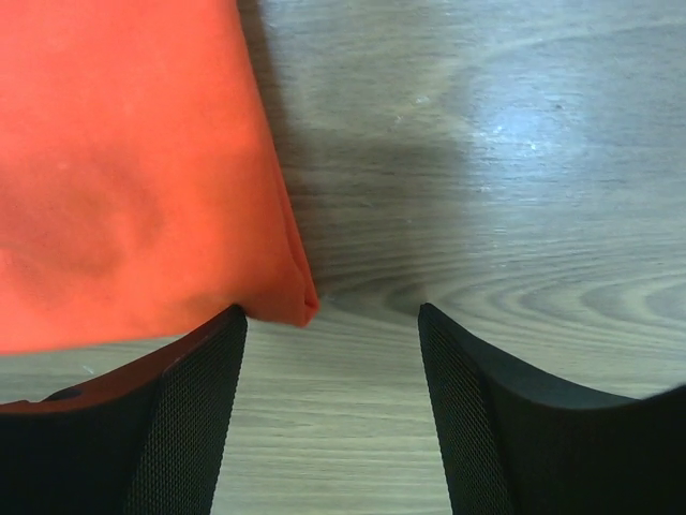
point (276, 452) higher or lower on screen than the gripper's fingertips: lower
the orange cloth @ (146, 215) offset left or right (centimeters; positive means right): -6
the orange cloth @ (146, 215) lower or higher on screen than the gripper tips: higher
